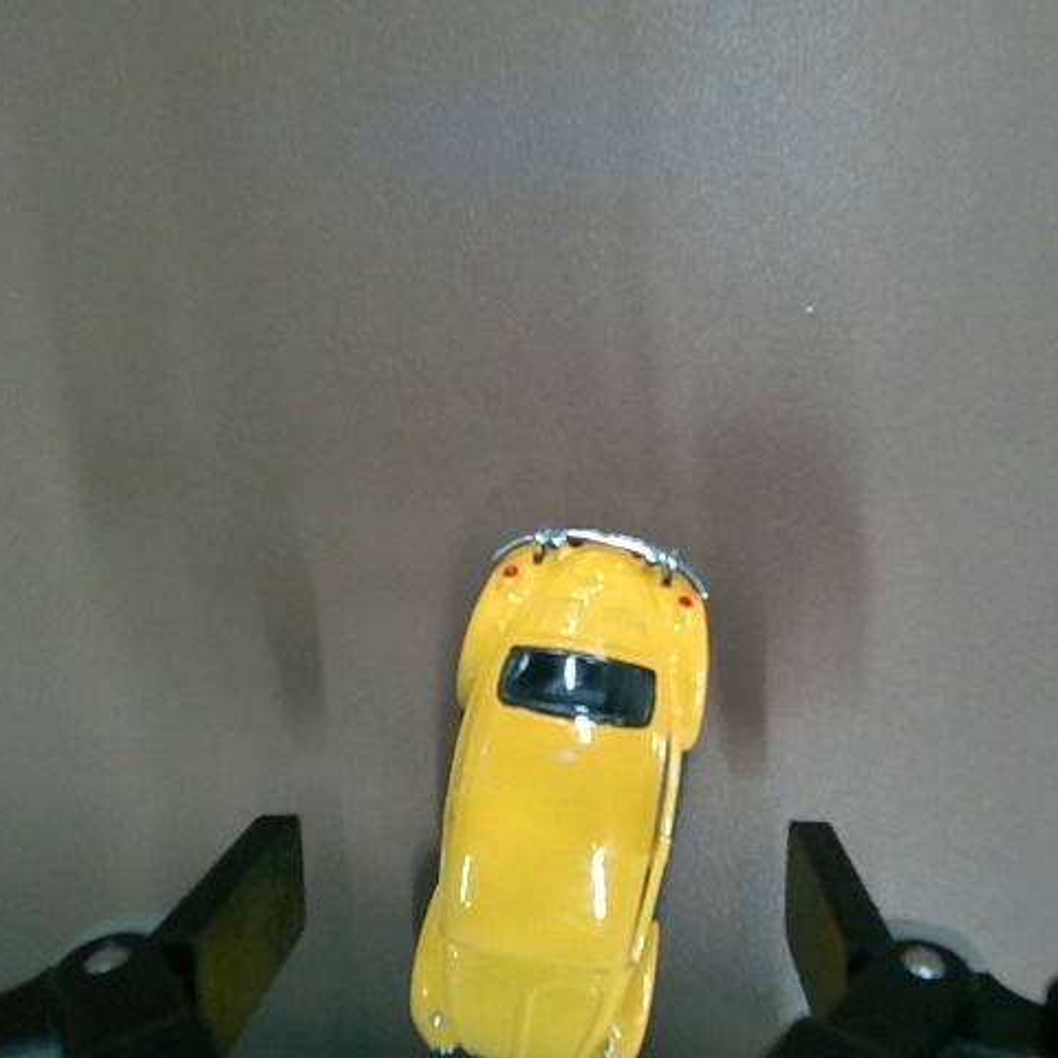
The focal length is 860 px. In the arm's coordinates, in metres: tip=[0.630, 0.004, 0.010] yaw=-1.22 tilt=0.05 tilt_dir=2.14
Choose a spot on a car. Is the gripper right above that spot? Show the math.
Car: pixel (560, 827)
Spot straight below the gripper: (553, 842)
Offset right in the image ~ 0.003 m
Offset up in the image ~ 0.011 m
Image right, in the arm's axes = (cos(yaw), sin(yaw)) = (cos(-1.22), sin(-1.22)) = (0.344, -0.939)
Image up, in the arm's axes = (-sin(yaw), cos(yaw)) = (0.939, 0.344)
Move = offset right * image right + offset up * image up = 0.003 * (0.344, -0.939) + 0.011 * (0.939, 0.344) = (0.011, 0.001) m
Target = tip + move = (0.630, 0.004) + (0.011, 0.001) = (0.641, 0.005) m
Distance to move = sqrt(0.011**2 + 0.001**2) = 0.011 m
Lined up (within 0.02 m)? 0.011 < 0.02, so yes
